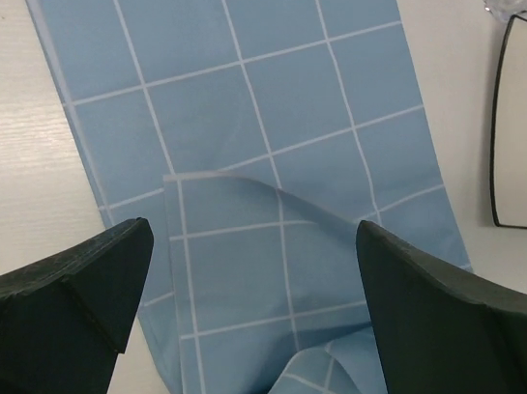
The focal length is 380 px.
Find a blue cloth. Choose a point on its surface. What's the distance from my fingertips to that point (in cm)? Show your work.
Where the fingertips would meet: pixel (252, 225), depth ≈ 15.0 cm
Blue cloth: pixel (237, 83), depth ≈ 31.8 cm
Ahead = object depth − fingertip depth = 31.8 − 15.0 = 16.8 cm
Right of the fingertips ≈ -1.8 cm
Down from the fingertips ≈ -10.1 cm
Total distance = √(ahead² + right² + down²) = √(16.8² + (-1.8)² + (-10.1)²) = 19.7 cm
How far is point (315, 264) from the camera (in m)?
0.341
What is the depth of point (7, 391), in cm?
7.1
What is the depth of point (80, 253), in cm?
10.2
